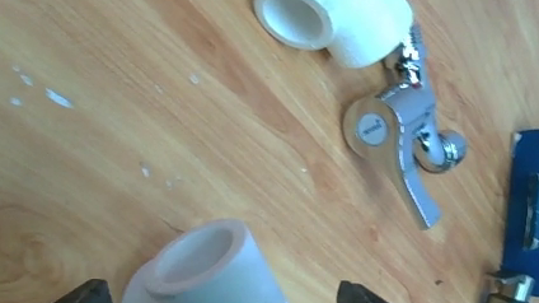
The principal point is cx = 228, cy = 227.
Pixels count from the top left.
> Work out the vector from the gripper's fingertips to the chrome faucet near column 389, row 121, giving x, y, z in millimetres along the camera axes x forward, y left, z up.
(91, -77, 64)
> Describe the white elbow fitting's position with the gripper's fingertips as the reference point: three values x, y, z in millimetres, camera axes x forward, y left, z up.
(50, -43, 99)
